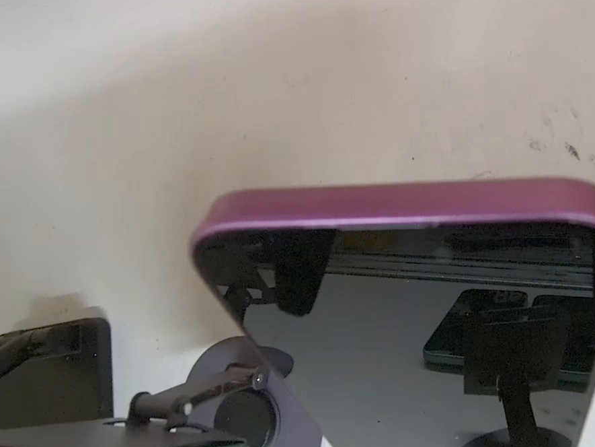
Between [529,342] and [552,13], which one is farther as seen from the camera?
[552,13]

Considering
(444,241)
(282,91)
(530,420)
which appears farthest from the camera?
(282,91)

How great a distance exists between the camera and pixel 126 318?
0.30 m

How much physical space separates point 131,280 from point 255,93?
4.92 inches

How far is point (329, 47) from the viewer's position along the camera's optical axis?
276mm

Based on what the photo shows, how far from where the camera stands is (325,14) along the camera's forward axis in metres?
0.28

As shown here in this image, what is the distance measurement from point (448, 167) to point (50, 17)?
0.935 ft

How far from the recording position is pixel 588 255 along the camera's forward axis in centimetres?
5.5

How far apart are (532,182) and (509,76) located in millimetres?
200

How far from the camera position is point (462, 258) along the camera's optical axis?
0.06m

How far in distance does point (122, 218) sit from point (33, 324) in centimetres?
7.8

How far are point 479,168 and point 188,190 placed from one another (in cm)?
17.0

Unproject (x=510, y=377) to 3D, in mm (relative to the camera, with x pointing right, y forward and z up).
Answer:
(43, 84, -30)

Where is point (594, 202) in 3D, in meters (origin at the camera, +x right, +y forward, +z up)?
(0.039, 0.053, 0.003)

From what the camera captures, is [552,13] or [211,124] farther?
[211,124]

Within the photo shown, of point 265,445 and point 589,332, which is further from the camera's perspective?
point 265,445

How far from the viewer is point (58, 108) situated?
349 mm

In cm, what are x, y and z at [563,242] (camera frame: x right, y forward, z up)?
(3.6, 5.5, -0.2)

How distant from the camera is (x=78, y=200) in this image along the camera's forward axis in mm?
328

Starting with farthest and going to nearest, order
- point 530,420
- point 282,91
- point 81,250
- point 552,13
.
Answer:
point 81,250 → point 282,91 → point 552,13 → point 530,420

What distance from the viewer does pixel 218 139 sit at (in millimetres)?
296

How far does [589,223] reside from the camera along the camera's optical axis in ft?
0.17

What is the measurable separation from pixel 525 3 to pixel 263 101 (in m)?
0.16
